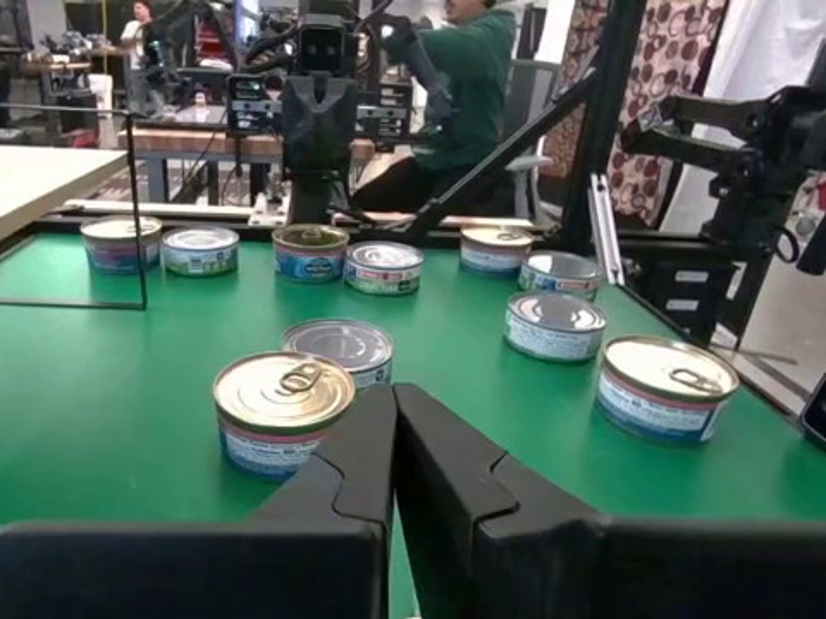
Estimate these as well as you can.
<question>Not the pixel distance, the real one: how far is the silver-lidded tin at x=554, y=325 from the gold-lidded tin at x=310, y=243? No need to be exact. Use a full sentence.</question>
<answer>Going straight from the silver-lidded tin at x=554, y=325 to the gold-lidded tin at x=310, y=243 covers 295 mm.</answer>
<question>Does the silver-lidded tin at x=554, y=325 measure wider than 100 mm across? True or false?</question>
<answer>False.</answer>
